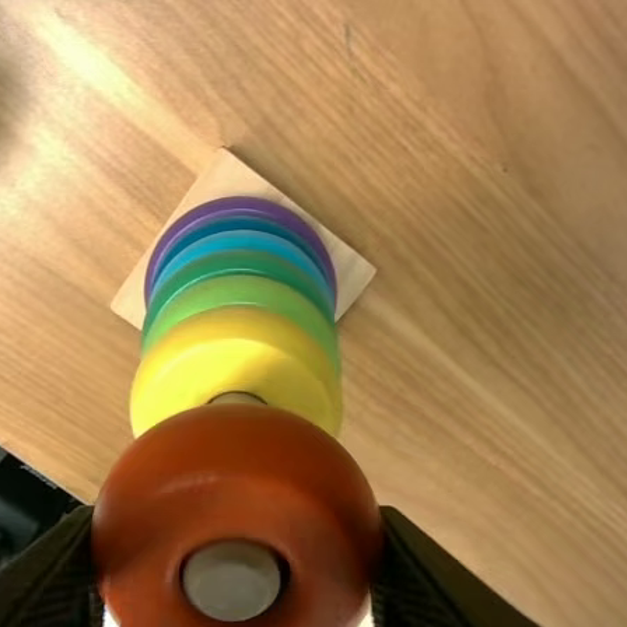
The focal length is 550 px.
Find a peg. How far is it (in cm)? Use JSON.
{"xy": [233, 581], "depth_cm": 7.4}
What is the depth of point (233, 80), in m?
0.223
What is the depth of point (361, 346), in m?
0.263
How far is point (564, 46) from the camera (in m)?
0.216
